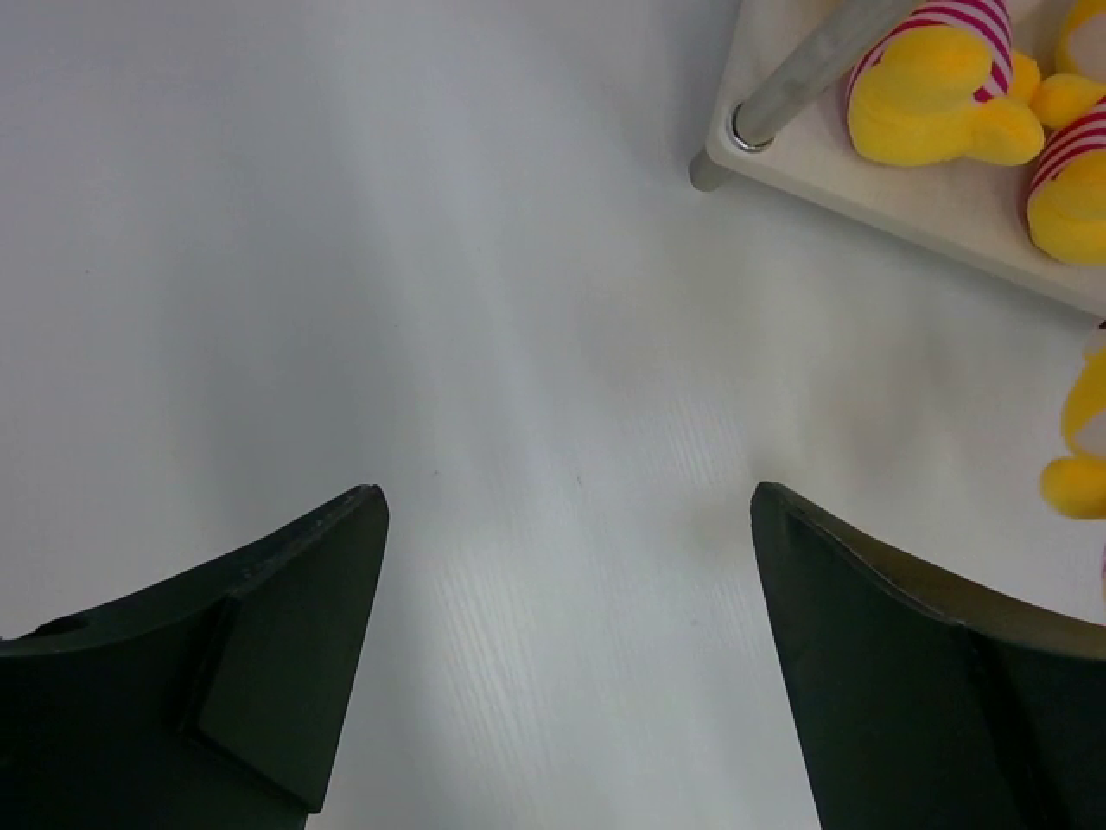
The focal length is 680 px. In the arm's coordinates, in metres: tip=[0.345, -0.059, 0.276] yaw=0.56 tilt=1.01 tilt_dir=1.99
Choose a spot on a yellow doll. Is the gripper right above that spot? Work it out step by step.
Yellow doll: pixel (942, 90)
Going straight down, the gripper lands at: (479, 500)
Gap right in the picture ≈ 0.207 m
Gap up in the picture ≈ 0.195 m
Picture right, in the arm's axes = (cos(yaw), sin(yaw)) = (cos(0.56), sin(0.56)) = (0.847, 0.531)
Picture up, in the arm's axes = (-sin(yaw), cos(yaw)) = (-0.531, 0.847)
Move = gap right × picture right + gap up × picture up = 0.207 × (0.847, 0.531) + 0.195 × (-0.531, 0.847) = (0.072, 0.275) m
Target = tip + move = (0.345, -0.059) + (0.072, 0.275) = (0.417, 0.216) m
Distance to move = √(0.072² + 0.275²) = 0.284 m
Lined up (within 0.02 m)? 0.284 ≥ 0.02, so no
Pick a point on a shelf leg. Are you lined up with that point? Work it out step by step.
Shelf leg: pixel (709, 177)
Going straight down, the gripper lands at: (479, 500)
Gap right in the picture ≈ 0.141 m
Gap up in the picture ≈ 0.203 m
Picture right, in the arm's axes = (cos(yaw), sin(yaw)) = (cos(0.56), sin(0.56)) = (0.847, 0.531)
Picture up, in the arm's axes = (-sin(yaw), cos(yaw)) = (-0.531, 0.847)
Move = gap right × picture right + gap up × picture up = 0.141 × (0.847, 0.531) + 0.203 × (-0.531, 0.847) = (0.012, 0.247) m
Target = tip + move = (0.345, -0.059) + (0.012, 0.247) = (0.357, 0.188) m
Distance to move = √(0.012² + 0.247²) = 0.247 m
Lined up (within 0.02 m)? 0.247 ≥ 0.02, so no
